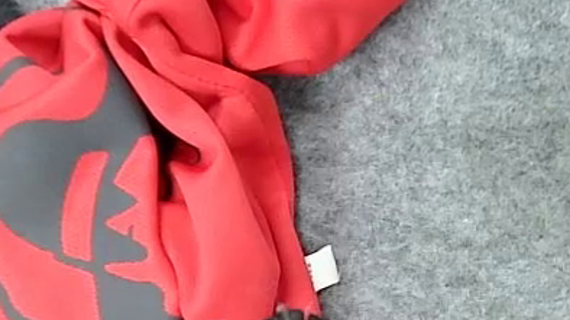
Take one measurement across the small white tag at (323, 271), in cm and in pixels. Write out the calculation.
Real span ~ 1.5 cm
Edges: (316, 247), (329, 287)
Apparent span = sqrt((329 - 316)**2 + (287 - 247)**2) = 42 px
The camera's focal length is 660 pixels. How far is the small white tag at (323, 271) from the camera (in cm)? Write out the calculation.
Distance = focal length * real span / apparent span = 660 * 1.5 / 42 = 23.6 cm
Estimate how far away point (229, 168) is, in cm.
17.5
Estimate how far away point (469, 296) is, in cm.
23.2
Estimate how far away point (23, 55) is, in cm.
17.4
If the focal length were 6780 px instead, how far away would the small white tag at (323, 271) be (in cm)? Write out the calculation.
Distance = focal length * real span / apparent span = 6780 * 1.5 / 42 = 242.1 cm
